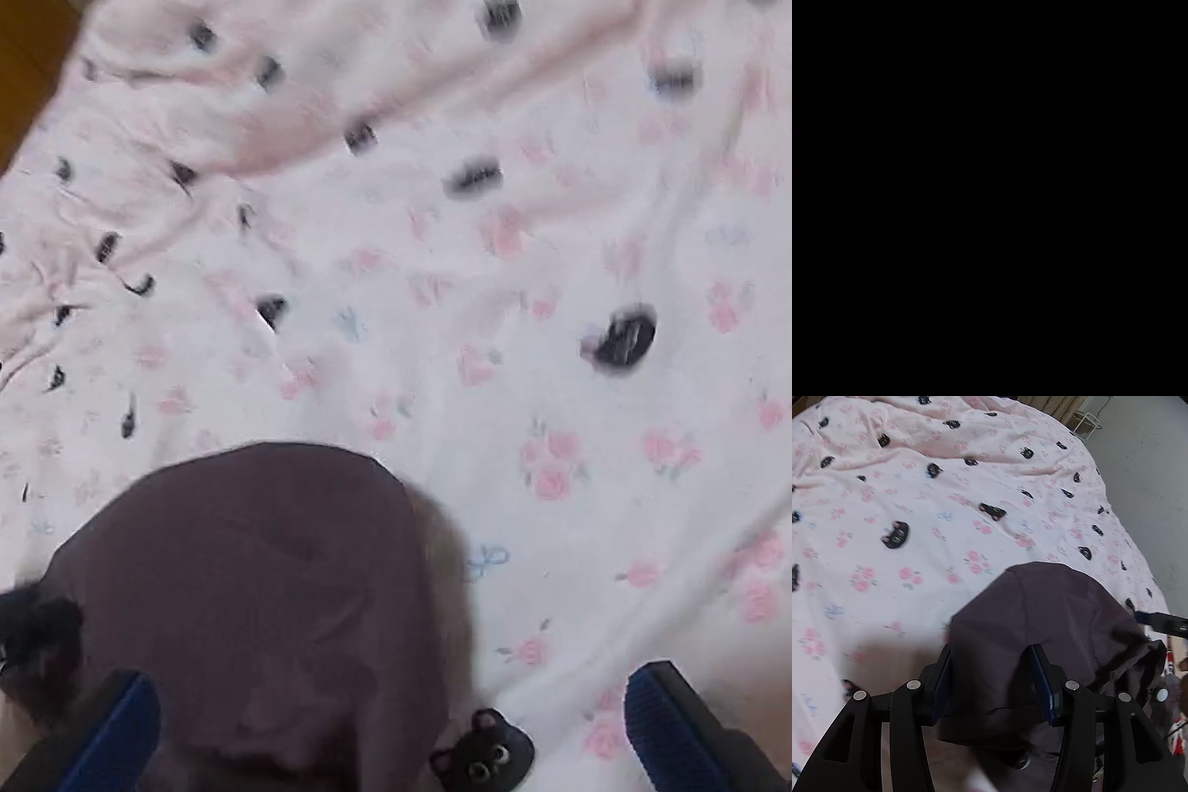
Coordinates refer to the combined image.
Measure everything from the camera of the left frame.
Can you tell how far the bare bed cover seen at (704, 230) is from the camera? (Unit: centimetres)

22.8 centimetres.

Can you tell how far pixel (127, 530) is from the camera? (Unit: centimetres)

22.4 centimetres.

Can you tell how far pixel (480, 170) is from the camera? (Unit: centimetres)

31.7 centimetres.

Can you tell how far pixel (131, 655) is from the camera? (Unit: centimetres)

19.5 centimetres.

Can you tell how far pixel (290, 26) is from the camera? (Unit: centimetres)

40.2 centimetres.

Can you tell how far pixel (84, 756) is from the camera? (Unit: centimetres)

7.0 centimetres.

